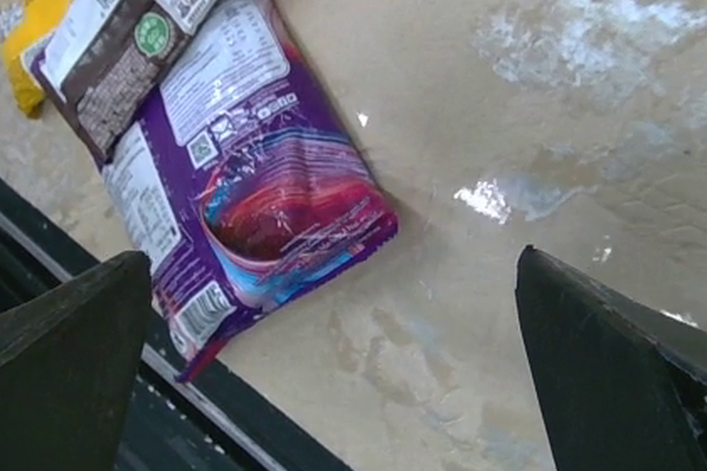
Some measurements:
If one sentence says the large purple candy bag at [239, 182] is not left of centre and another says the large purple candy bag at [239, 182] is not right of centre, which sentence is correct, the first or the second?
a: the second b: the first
a
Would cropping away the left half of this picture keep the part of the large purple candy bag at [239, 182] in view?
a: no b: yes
a
